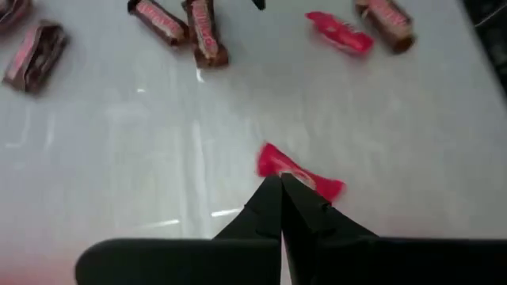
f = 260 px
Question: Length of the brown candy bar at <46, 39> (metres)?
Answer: 0.090

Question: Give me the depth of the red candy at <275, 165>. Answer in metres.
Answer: 0.263

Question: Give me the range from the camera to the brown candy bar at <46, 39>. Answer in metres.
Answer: 0.298

